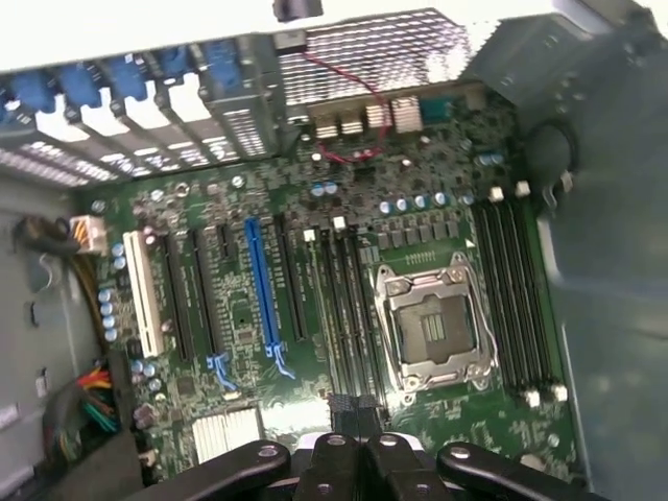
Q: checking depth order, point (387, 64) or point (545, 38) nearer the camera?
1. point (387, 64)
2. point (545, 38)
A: 2
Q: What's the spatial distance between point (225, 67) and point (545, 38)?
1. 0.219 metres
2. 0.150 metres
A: 2
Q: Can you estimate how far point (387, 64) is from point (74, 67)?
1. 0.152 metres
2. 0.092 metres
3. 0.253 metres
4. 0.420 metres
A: 1
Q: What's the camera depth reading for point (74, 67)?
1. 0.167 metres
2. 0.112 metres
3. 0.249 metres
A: 1
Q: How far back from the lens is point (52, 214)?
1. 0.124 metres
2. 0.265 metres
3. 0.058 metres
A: 2
